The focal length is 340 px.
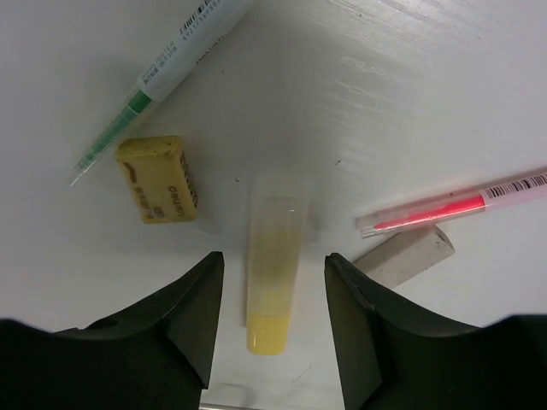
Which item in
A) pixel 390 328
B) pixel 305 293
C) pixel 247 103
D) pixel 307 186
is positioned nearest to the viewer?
pixel 390 328

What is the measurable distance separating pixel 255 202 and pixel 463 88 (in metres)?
0.089

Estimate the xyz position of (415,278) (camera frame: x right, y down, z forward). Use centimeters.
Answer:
(7.4, 3.8, 18.3)

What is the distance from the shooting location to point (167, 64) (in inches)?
4.00

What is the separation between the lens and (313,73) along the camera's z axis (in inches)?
4.34

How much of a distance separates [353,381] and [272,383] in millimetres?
193

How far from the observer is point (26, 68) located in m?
0.107

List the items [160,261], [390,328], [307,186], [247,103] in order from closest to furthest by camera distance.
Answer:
[390,328]
[247,103]
[307,186]
[160,261]

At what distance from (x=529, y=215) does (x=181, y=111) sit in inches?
6.25

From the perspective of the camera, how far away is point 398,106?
0.119 metres

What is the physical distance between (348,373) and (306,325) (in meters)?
0.112

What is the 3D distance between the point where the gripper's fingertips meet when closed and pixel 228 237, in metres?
0.025

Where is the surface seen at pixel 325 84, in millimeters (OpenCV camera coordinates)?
(15, -42, 113)

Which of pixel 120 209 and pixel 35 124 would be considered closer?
pixel 35 124

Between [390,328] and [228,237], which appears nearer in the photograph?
[390,328]

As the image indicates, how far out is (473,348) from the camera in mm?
43

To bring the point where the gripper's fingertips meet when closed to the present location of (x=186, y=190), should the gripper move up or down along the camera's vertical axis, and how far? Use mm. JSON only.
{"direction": "up", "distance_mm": 29}

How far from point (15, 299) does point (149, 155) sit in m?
0.142

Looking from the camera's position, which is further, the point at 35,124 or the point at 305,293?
the point at 305,293

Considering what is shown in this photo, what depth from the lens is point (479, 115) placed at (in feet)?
0.399

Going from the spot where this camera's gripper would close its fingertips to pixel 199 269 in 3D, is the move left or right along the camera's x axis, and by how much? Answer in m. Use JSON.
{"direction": "left", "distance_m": 0.025}

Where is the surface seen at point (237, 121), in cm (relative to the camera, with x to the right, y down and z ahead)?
(-1.5, -3.1, 12.1)

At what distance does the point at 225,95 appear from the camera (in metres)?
0.114

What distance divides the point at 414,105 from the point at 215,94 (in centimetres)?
7.0

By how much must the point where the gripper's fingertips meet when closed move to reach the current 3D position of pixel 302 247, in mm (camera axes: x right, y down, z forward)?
(14, -3, 14)

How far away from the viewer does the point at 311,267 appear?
174mm

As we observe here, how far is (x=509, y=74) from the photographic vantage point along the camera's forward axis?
4.42 inches
